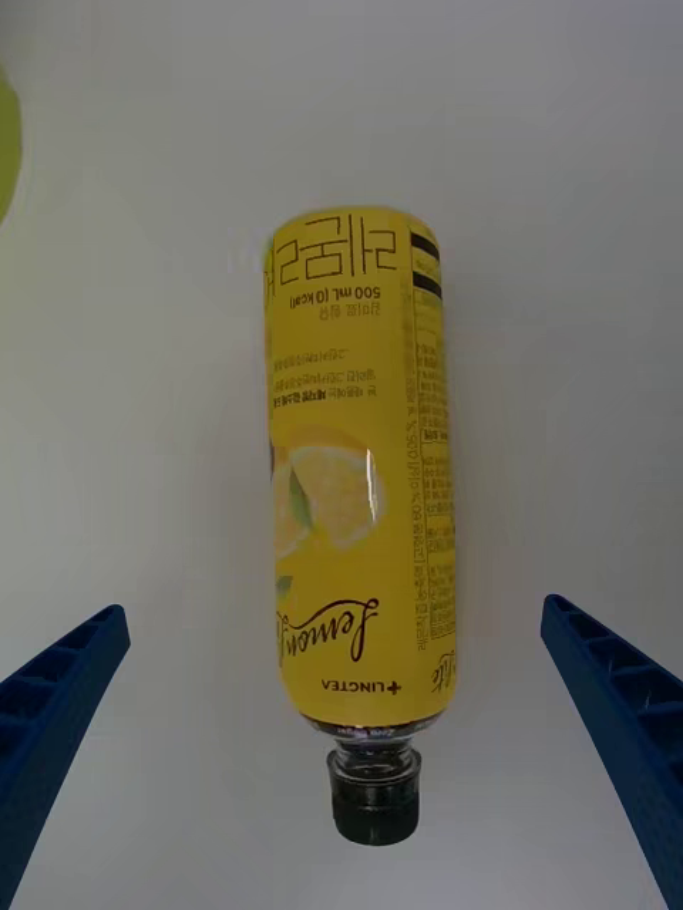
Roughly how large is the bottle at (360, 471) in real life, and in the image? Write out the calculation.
Real span ≈ 20.2 cm
Edge pixels: (351, 207), (375, 844)
Span in the image = √((375 − 351)² + (844 − 207)²) = 637 px
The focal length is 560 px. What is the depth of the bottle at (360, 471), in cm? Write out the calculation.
Distance = focal length × real span / span in the image = 560 × 20.2 / 637 = 17.8 cm
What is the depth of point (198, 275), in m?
0.251
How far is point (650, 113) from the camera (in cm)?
20.9
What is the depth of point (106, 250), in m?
0.263
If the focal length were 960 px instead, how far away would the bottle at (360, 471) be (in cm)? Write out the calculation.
Distance = focal length × real span / span in the image = 960 × 20.2 / 637 = 30.4 cm
